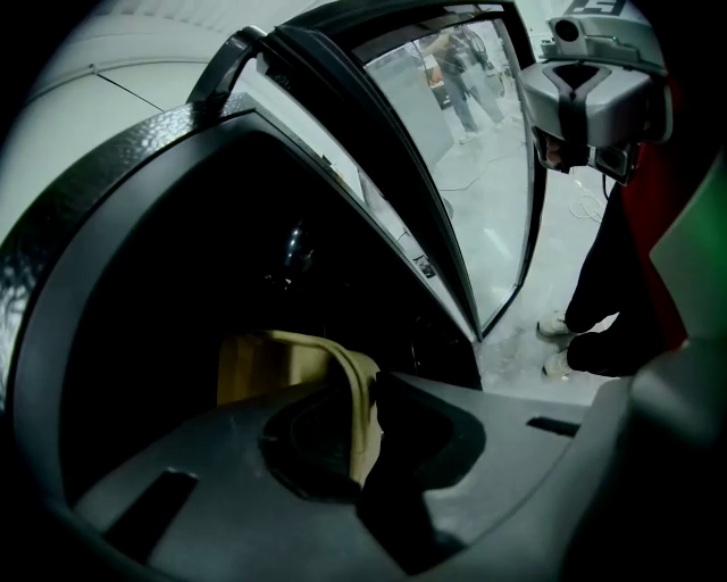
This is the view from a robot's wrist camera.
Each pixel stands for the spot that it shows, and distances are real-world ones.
dist the spot at pixel 491,207 to the spot at pixel 512,292 = 657 mm
dist the spot at pixel 514,349 to the spot at pixel 424,181 = 975 mm
dist the spot at pixel 456,268 to the spot at pixel 314,166 = 204 mm
the spot at pixel 478,349 depth (from camera) = 780 mm
the spot at pixel 456,268 z-depth = 216 mm
